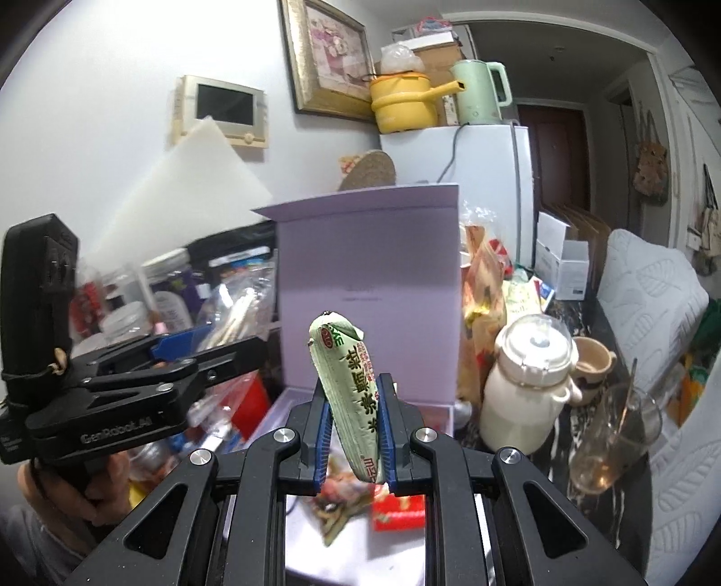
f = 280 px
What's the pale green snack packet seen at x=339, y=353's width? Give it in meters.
Maybe 0.018 m.

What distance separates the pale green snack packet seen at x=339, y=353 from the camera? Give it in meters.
Looks like 0.096 m.

